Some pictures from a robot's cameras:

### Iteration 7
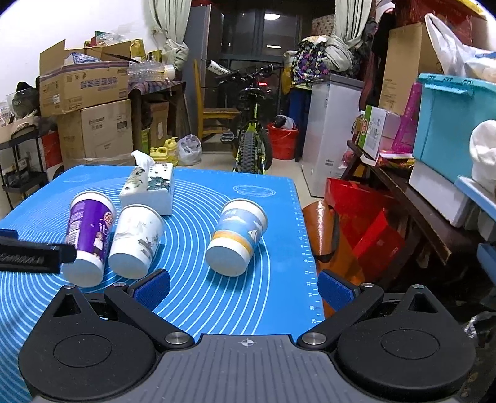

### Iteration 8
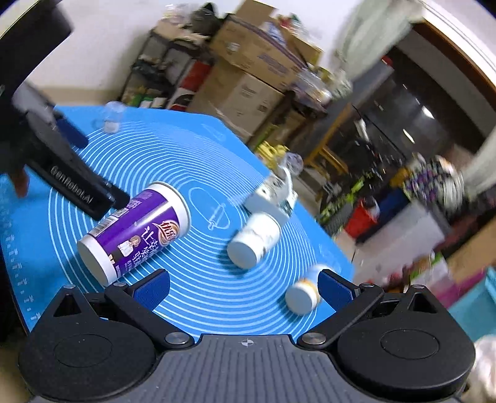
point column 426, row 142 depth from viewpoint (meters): 2.27
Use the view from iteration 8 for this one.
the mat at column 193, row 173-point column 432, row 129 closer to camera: mat at column 193, row 173
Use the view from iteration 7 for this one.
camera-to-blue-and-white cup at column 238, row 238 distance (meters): 0.26
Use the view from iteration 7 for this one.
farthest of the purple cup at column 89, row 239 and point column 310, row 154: point column 310, row 154
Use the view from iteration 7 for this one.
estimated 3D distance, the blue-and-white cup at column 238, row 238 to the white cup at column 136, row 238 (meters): 0.12
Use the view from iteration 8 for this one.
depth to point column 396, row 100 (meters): 2.35
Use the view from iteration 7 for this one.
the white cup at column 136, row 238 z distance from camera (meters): 0.25
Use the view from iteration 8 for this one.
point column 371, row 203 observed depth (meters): 1.98
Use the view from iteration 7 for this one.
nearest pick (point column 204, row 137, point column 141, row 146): point column 141, row 146
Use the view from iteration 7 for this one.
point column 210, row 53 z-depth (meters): 2.09
